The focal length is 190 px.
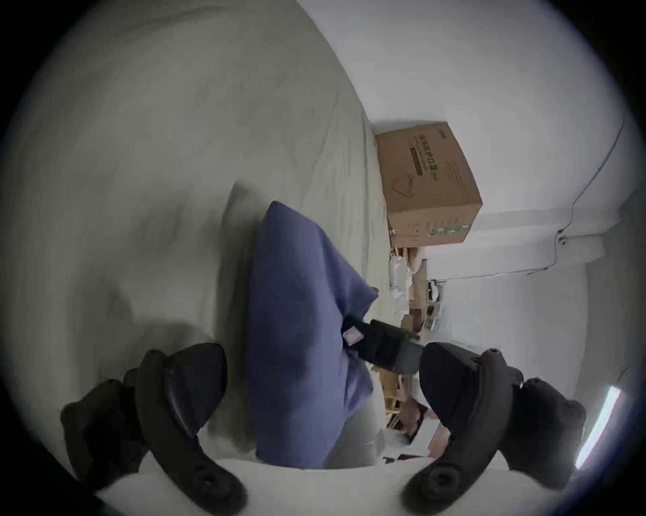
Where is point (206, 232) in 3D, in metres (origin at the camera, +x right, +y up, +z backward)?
(-0.067, 0.015, -0.096)

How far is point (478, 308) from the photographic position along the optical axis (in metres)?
2.163

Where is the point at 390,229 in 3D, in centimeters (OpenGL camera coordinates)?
(36.4, 15.9, -99.2)

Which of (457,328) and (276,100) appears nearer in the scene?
(276,100)

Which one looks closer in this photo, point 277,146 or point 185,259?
point 185,259

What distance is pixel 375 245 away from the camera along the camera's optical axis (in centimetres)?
51.5

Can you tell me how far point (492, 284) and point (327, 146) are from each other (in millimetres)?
3202

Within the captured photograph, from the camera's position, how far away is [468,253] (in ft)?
7.503

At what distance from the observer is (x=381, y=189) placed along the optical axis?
0.802m

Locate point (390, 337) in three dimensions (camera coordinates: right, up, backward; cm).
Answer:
(7.2, -8.5, -18.8)

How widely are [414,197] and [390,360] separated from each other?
851 mm

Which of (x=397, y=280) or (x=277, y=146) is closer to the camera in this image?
(x=277, y=146)

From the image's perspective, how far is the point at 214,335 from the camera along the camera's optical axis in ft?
0.310

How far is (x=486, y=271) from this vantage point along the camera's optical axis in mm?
2123

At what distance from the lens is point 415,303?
5.630 ft

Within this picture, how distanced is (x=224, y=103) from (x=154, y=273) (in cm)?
12.6

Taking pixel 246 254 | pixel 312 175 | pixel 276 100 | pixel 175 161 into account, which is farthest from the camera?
pixel 312 175

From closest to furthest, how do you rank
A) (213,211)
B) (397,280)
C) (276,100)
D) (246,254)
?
(213,211) < (246,254) < (276,100) < (397,280)

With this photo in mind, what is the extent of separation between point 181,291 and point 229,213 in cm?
5.6

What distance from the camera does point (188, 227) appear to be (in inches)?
3.38

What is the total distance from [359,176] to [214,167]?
1.287 feet

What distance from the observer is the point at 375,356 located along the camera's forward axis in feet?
0.620

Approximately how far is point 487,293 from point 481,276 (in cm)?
27.0
